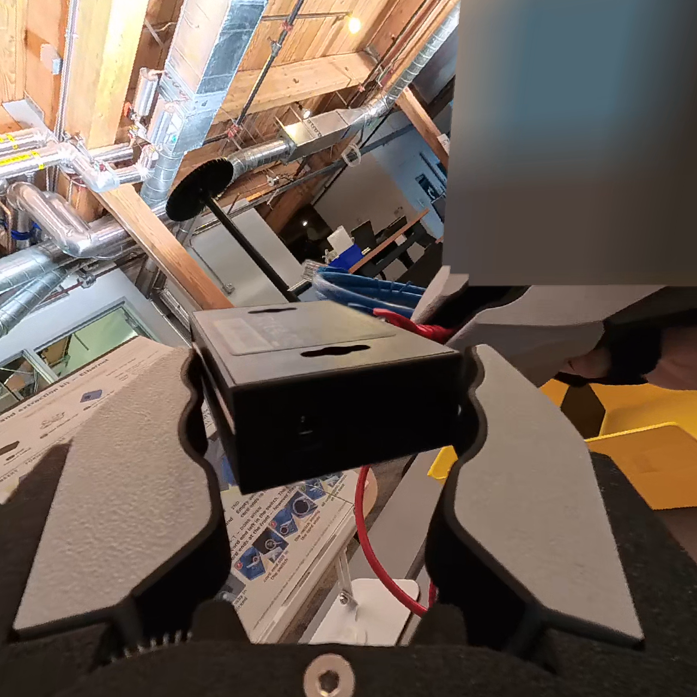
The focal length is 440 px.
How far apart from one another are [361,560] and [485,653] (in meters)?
0.719

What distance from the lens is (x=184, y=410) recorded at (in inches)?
3.74

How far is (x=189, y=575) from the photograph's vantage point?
6.5cm

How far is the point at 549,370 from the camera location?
177mm

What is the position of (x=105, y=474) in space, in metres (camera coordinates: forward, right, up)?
(0.077, -0.044, -0.024)

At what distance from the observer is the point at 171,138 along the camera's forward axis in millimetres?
3079

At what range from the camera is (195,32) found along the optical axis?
262.3 cm

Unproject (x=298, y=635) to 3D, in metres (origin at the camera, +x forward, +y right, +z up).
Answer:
(0.701, -0.084, -0.485)

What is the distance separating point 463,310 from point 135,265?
5153mm

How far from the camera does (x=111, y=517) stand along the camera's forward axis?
6.9 centimetres

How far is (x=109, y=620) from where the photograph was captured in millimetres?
56

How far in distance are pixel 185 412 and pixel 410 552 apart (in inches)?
24.22

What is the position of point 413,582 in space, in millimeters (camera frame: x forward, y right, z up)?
(555, 84, -309)

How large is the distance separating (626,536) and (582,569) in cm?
1.1

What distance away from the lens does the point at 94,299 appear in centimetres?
407.8

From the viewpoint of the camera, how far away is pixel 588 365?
0.569 feet
